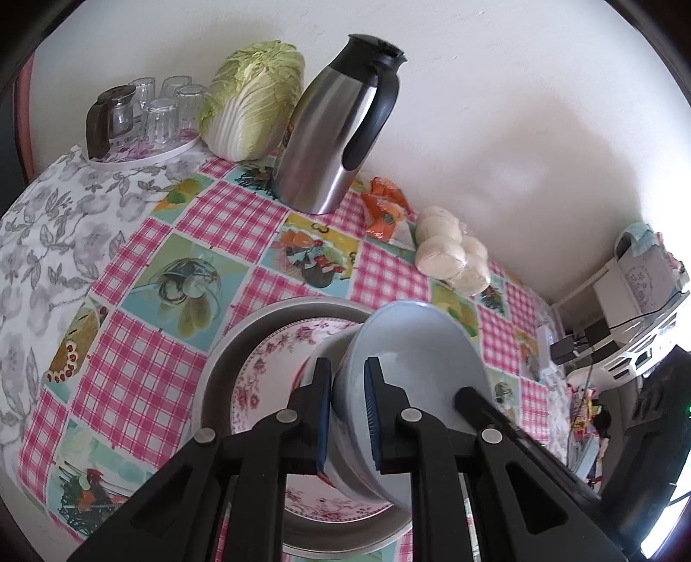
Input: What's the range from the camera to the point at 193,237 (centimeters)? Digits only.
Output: 28.2
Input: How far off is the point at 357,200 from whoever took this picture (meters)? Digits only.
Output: 0.459
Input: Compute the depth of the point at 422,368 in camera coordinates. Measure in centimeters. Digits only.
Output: 15.0
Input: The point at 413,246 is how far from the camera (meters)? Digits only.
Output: 0.418
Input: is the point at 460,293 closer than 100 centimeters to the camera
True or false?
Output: True.
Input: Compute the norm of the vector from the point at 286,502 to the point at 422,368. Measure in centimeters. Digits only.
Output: 13.7
